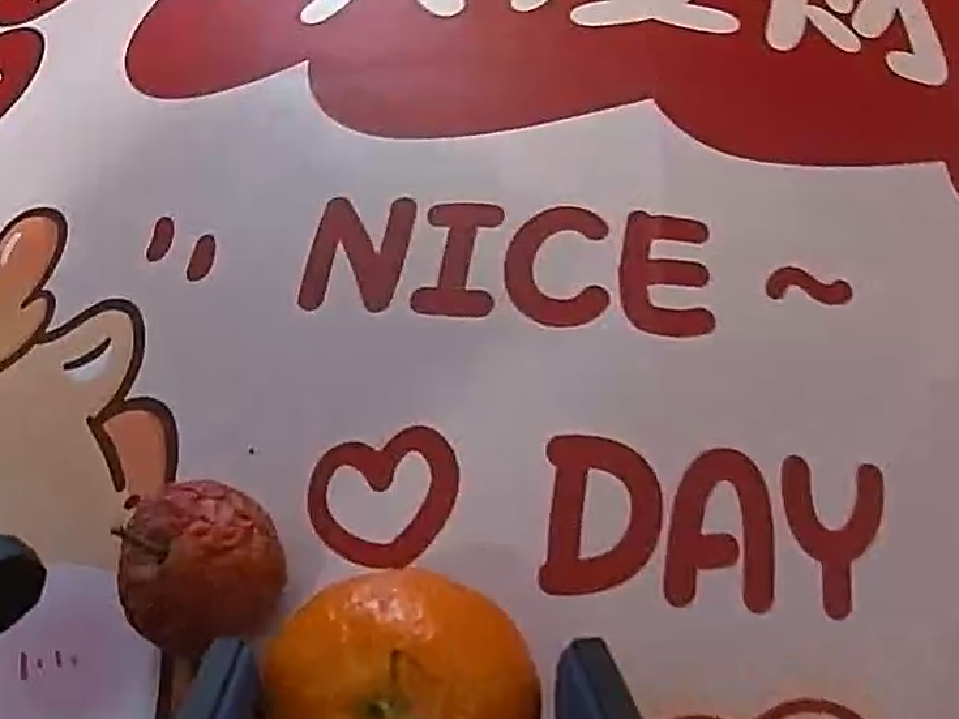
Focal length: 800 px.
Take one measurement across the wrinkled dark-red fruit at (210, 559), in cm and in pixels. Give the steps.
Physical span ≈ 3.1 cm
Edge pixels: (118, 592), (278, 536)
Span in pixels = √((278 - 118)² + (592 - 536)²) = 170 px
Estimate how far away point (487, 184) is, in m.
0.182
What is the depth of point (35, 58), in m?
0.237
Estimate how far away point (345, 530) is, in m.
0.157
